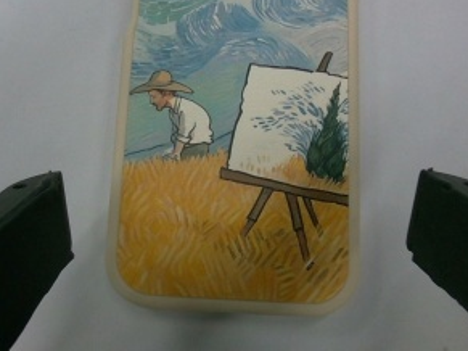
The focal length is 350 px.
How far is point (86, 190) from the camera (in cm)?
12.7
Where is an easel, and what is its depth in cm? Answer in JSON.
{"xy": [309, 194], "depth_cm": 11.5}
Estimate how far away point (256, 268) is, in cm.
11.3
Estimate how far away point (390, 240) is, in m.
0.12
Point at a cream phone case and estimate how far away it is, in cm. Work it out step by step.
Position in the image: (235, 218)
Edges: (118, 139), (356, 139)
Apparent size = 356 - 118 = 238 px
Actual size ≈ 8.2 cm
Depth = focal length · actual size / apparent size = 350 · 8.2 / 238 = 12.1 cm
